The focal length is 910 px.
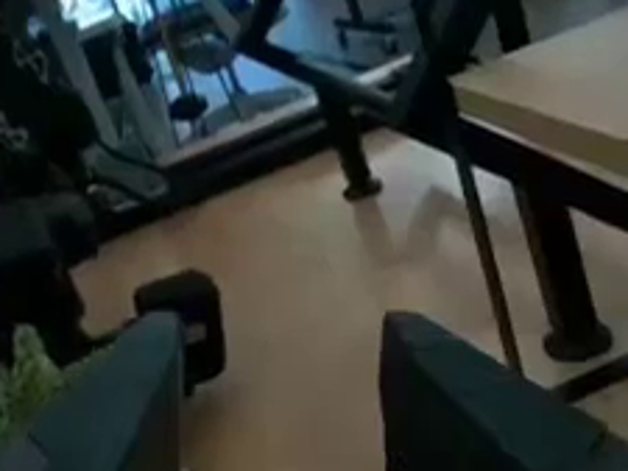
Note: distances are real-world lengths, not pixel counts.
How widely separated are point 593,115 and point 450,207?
33.6cm

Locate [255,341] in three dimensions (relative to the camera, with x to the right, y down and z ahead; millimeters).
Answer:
(-34, 59, 507)

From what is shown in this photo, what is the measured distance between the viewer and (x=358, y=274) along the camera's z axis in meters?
0.54

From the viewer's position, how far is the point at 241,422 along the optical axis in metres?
0.44

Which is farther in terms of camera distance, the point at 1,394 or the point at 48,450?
the point at 1,394

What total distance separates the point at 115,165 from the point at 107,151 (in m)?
0.01

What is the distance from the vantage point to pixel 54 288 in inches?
16.93

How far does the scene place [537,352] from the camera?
0.43m

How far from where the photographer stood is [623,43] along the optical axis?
0.998ft

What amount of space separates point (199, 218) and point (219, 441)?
1.030 feet

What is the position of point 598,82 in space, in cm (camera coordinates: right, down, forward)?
(8.2, -4.5, 27.8)

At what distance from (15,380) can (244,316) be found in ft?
0.51

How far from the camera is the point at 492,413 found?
0.08 metres

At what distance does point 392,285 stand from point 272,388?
101 millimetres

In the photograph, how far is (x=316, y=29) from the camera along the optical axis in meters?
0.62

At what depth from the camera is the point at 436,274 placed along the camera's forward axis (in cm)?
51.4

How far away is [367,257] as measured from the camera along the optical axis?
0.56 meters

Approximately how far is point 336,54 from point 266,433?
0.26 metres

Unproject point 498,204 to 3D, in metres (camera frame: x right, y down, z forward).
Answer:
(0.109, -0.019, 0.570)

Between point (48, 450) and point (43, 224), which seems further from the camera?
point (43, 224)
